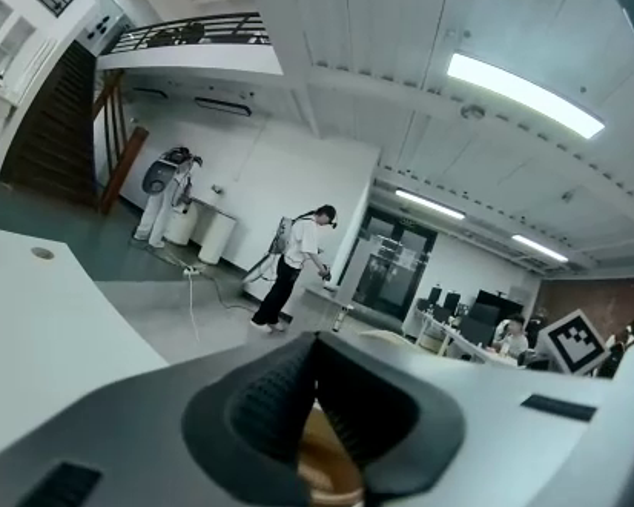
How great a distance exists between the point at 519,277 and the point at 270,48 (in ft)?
21.075

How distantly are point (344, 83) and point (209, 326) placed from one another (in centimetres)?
275.9

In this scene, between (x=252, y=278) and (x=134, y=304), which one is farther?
(x=252, y=278)

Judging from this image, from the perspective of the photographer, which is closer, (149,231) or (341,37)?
(341,37)

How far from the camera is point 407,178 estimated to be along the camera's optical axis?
3.784 meters

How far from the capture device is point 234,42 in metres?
2.439

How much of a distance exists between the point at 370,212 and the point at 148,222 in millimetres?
4164

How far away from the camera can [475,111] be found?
137.4 centimetres

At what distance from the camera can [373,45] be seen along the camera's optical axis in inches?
59.62

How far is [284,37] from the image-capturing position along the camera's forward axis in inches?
60.08

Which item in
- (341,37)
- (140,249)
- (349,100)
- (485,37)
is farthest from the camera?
(349,100)

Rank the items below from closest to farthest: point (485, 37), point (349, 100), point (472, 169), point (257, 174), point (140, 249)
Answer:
point (485, 37) → point (140, 249) → point (349, 100) → point (472, 169) → point (257, 174)

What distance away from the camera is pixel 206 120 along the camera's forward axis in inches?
140.83

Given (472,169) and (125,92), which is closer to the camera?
(472,169)

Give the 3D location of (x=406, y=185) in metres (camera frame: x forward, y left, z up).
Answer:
(3.805, -1.586, 1.176)

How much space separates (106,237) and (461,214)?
15.009 ft

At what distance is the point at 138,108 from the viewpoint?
3.840 meters

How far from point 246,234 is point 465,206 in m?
3.745

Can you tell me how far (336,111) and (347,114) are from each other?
152 mm

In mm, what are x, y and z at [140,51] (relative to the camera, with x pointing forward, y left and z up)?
(2646, 3375, 3681)

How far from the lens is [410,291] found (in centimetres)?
474.6

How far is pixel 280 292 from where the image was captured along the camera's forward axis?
2631 millimetres

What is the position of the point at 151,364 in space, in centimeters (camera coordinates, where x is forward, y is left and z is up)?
(32.3, 27.0, -19.4)
